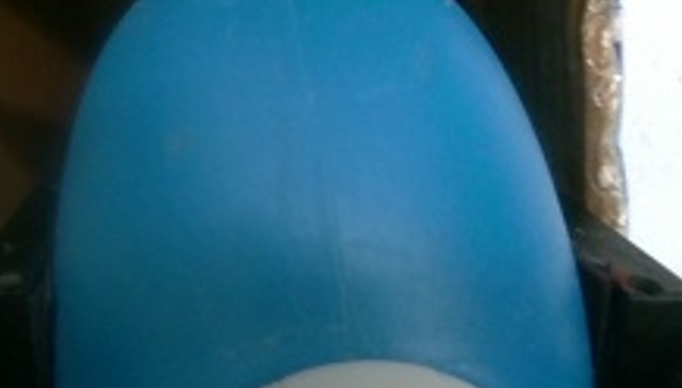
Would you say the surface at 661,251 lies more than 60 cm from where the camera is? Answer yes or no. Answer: no
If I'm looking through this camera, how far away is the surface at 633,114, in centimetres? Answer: ~28.4 cm
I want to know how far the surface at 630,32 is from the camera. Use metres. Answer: ~0.277 m
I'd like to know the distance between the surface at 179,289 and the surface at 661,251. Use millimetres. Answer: ~271 mm
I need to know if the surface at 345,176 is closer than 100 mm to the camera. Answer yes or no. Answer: yes
